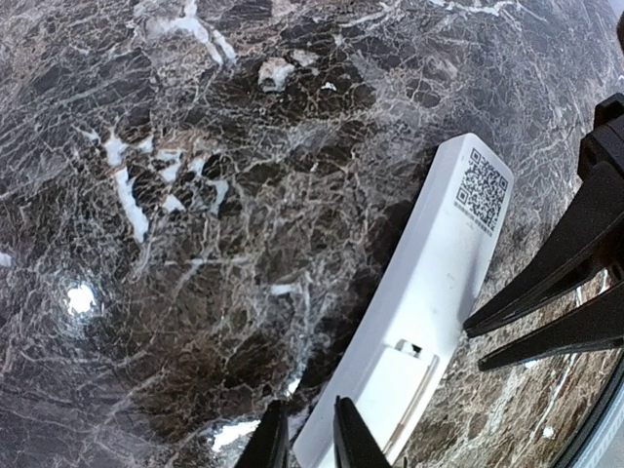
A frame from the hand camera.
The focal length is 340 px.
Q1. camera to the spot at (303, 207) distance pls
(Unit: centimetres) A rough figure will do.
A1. 12 centimetres

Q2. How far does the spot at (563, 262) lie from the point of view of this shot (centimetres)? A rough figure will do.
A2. 8 centimetres

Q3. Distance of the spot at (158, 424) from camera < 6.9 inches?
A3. yes

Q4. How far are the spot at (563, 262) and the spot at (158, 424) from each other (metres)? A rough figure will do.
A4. 0.15 metres

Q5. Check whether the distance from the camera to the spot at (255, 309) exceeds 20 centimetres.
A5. no

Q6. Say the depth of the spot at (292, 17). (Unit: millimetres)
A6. 123 millimetres

